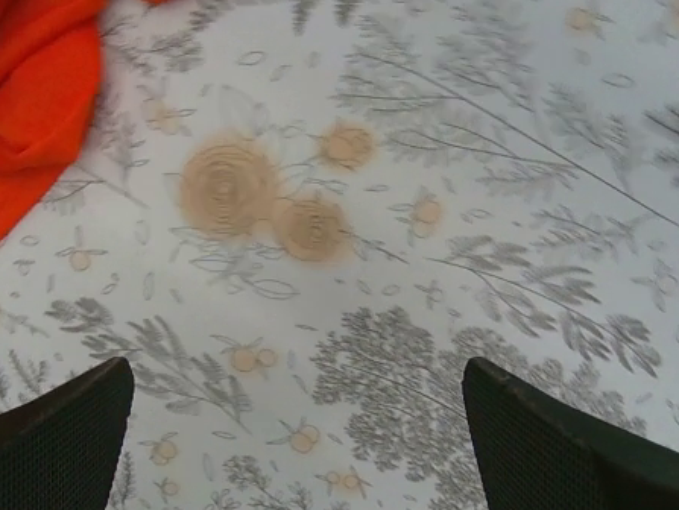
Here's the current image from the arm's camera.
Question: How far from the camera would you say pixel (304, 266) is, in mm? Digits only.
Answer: 267

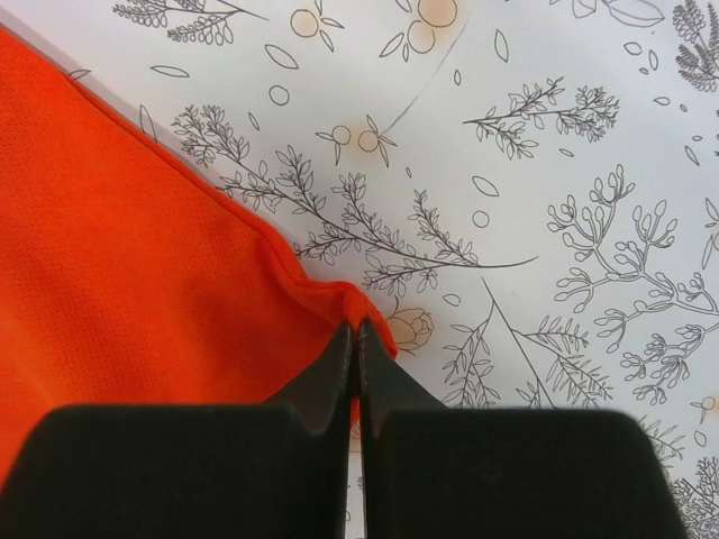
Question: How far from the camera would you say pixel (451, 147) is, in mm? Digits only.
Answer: 149

